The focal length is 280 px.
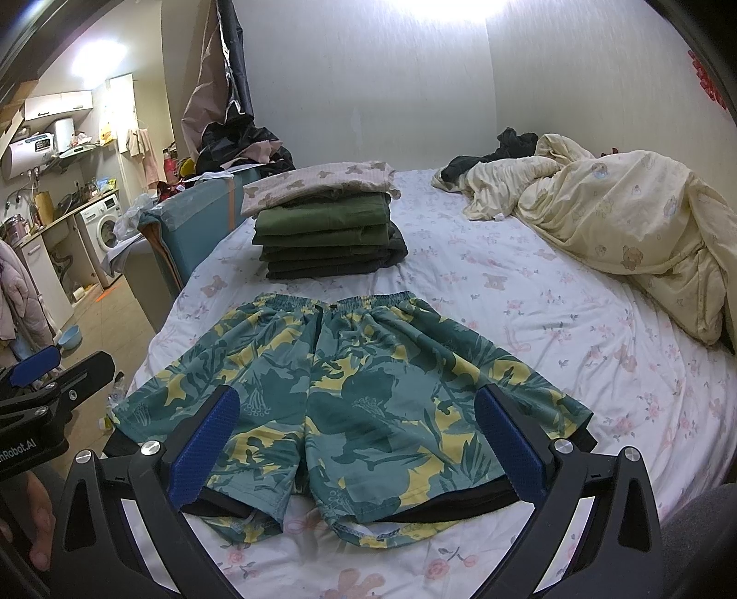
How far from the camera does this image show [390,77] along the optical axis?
1.278 m

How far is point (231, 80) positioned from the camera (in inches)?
35.94

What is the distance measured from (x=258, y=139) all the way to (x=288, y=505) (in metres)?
1.379

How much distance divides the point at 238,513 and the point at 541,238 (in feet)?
2.769

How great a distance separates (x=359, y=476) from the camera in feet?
0.776

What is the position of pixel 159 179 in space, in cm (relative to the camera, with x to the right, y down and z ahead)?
(-219.1, -141.2, 232.9)

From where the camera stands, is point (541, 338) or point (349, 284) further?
point (349, 284)

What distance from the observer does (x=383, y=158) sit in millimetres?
1570

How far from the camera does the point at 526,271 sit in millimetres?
524

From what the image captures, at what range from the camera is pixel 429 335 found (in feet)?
1.323

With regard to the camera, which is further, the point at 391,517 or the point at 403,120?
the point at 403,120

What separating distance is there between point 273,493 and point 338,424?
107 millimetres

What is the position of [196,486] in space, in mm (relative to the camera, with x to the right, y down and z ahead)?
(-51, 58, 66)

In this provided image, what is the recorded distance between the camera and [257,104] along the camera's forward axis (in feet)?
4.305

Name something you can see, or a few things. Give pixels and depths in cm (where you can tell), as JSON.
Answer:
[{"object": "floral sheet", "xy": [552, 322], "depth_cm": 38.6}, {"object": "crumpled cream duvet", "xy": [622, 221]}]

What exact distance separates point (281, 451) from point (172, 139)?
4.060 m

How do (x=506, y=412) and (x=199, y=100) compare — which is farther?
(x=199, y=100)

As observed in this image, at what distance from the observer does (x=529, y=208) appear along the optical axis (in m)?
0.719
